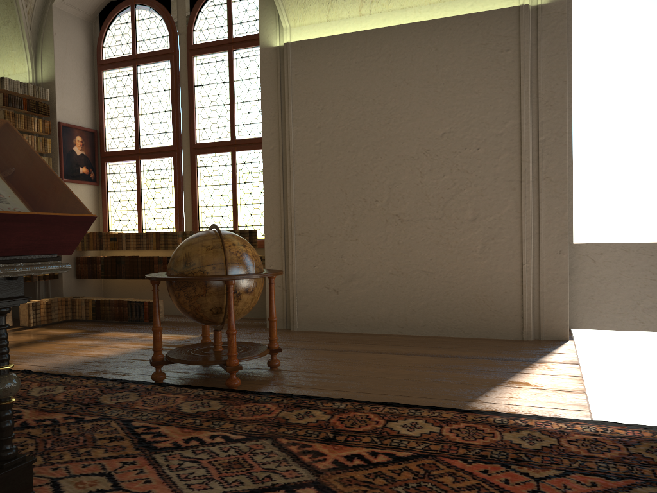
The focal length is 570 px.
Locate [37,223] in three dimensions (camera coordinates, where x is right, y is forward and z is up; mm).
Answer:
(-1348, 2636, 161)

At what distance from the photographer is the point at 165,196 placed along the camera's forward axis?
9847 mm

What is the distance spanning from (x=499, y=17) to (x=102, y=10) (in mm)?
7127

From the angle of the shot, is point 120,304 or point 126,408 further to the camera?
point 120,304

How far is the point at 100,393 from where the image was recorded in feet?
15.5

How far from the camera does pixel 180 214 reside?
9719 millimetres

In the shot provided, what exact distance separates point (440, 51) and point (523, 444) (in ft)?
17.1

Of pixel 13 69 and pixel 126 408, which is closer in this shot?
pixel 126 408

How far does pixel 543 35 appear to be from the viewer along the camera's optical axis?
6.74 metres

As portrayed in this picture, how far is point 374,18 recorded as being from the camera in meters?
7.38

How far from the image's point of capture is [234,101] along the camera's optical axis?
929 centimetres

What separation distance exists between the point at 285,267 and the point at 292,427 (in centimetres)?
442

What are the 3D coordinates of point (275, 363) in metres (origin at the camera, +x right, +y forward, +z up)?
(-0.52, 5.60, -1.03)

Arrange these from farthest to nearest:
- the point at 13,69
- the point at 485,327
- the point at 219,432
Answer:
the point at 13,69 > the point at 485,327 > the point at 219,432

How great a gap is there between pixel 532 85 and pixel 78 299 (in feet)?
24.6

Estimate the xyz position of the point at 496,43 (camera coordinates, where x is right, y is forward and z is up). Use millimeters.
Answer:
(2021, 6853, 2584)

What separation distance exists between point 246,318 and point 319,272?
2.11 meters

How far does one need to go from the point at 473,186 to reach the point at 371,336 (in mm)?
2284

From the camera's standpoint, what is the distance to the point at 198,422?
12.9ft

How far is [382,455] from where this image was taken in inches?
129

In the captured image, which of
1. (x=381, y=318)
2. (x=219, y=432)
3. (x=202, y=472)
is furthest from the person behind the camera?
(x=381, y=318)

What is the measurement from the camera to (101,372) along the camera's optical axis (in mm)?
5642

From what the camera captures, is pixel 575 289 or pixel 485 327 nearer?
pixel 485 327
